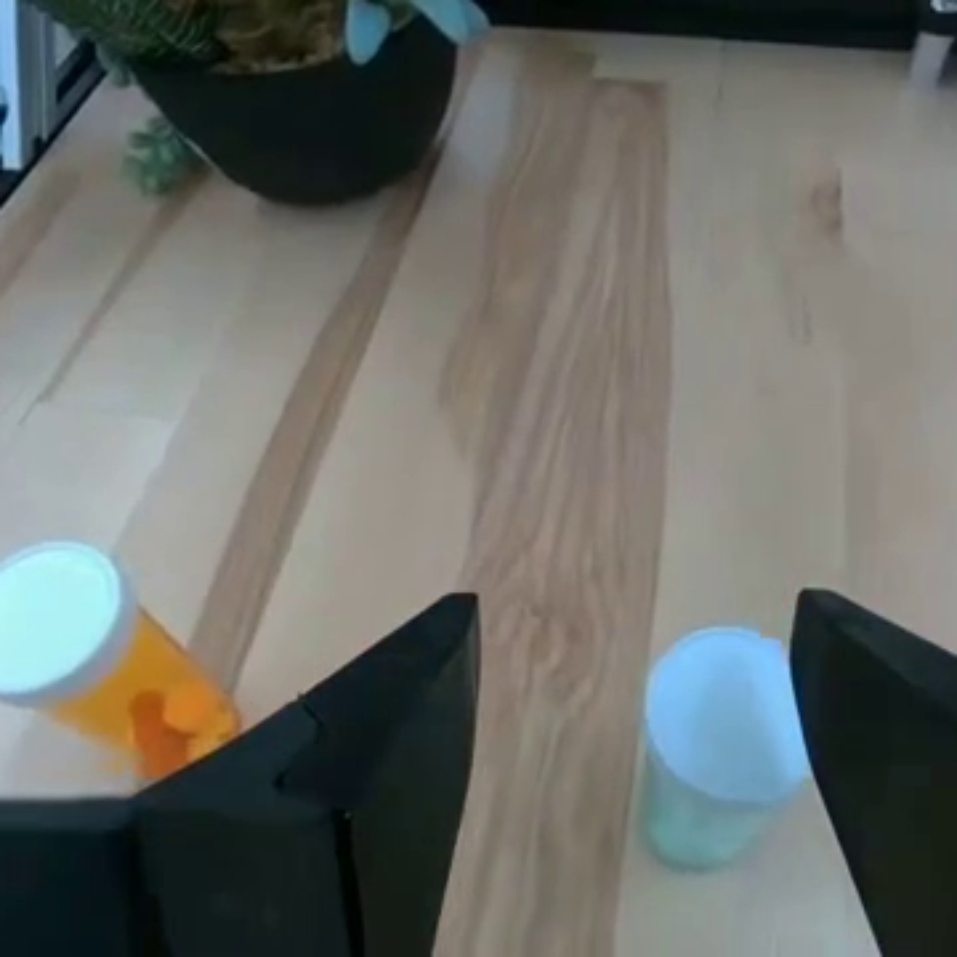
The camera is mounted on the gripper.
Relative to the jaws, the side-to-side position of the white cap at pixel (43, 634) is 91 millimetres to the left.
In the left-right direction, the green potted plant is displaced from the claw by 80 millimetres to the left.
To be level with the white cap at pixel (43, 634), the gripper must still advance 20 millimetres.
